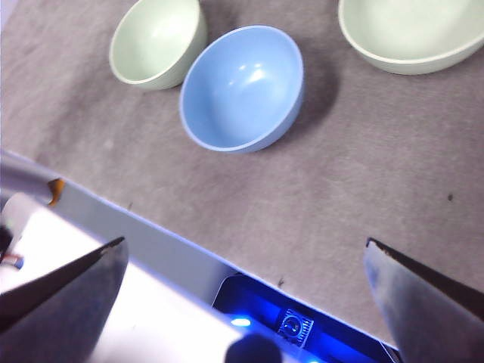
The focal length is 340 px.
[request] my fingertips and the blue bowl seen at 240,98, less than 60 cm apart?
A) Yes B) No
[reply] A
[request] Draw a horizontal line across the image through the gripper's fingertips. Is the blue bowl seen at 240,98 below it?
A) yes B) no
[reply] B
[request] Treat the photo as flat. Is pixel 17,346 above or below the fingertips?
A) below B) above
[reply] A
